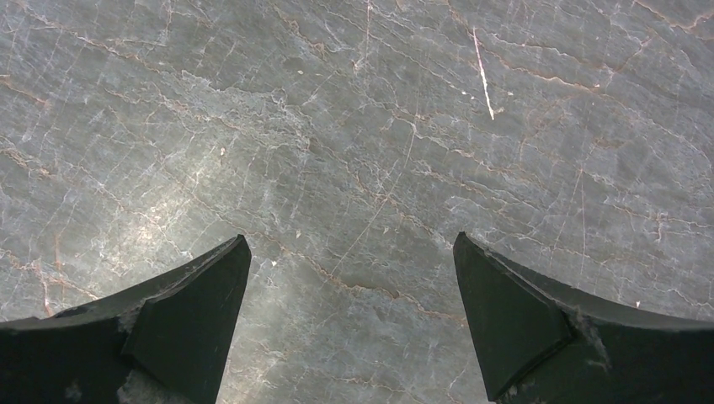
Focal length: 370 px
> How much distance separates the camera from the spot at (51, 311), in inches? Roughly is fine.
It's roughly 9 in from the lens.
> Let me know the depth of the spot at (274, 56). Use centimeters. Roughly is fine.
Estimated at 24 cm.
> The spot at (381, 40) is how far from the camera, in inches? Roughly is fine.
Depth: 10 in.
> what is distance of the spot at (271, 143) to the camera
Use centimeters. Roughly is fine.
The depth is 24 cm.
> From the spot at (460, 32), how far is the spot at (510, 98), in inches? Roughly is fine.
I get 2 in.
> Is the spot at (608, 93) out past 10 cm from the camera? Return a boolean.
True
